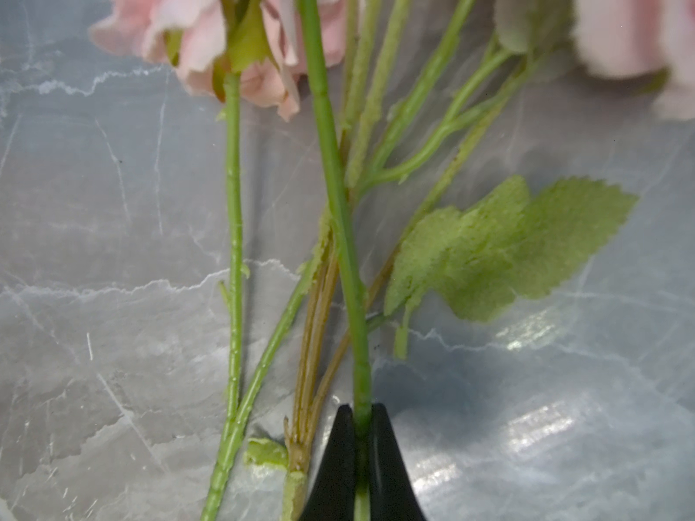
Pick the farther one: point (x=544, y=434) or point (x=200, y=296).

Point (x=200, y=296).

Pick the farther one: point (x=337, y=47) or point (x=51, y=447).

Point (x=51, y=447).

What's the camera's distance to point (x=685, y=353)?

79 millimetres.

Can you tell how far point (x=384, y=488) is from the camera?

63 millimetres.

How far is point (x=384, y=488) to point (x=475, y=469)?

54 millimetres.

